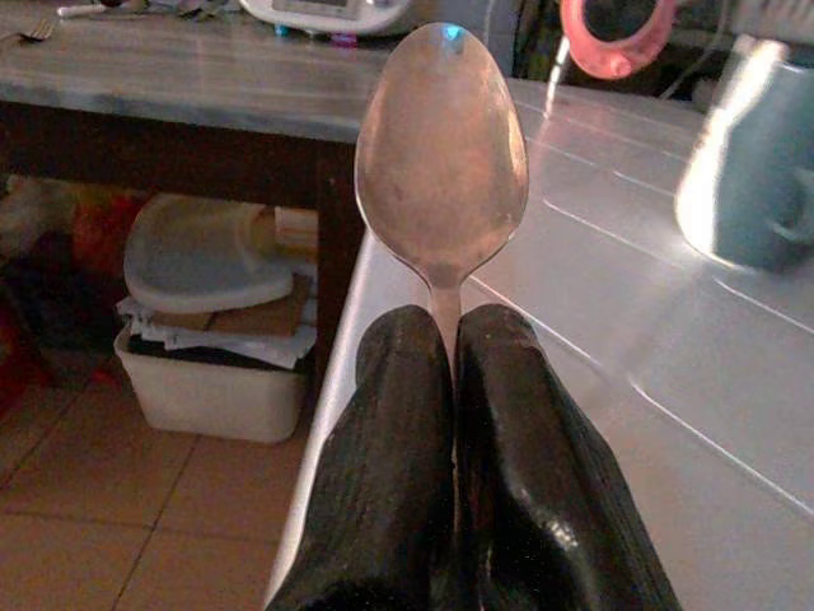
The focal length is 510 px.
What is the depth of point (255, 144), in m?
0.453
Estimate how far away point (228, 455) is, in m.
0.954
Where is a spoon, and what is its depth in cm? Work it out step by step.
Position in the image: (441, 166)
Opposite edges: (355, 163), (516, 227)
Apparent size = √((516 − 355)² + (227 − 163)²) = 173 px
Physical size ≈ 4.2 cm
Distance = focal length × physical size ÷ apparent size = 510 × 4.2 ÷ 173 = 12.4 cm
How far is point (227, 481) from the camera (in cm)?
91.3
